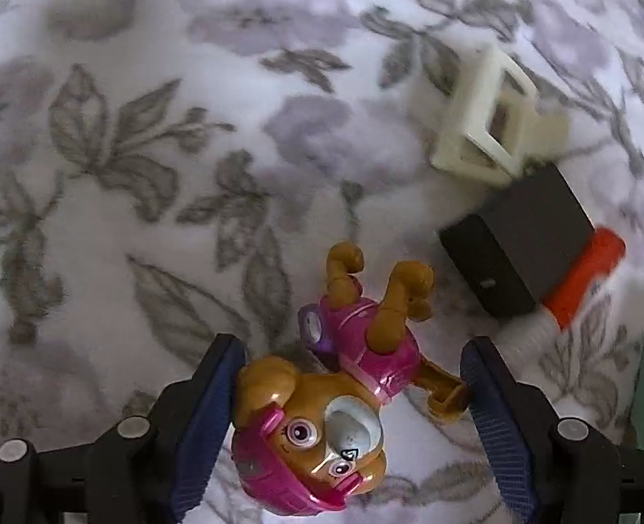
more distant of point (x=633, y=118) / point (x=486, y=415):
Point (x=633, y=118)
farther one between point (x=557, y=159) and point (x=523, y=145):
Point (x=557, y=159)
point (x=588, y=244) depth estimate:
153 mm
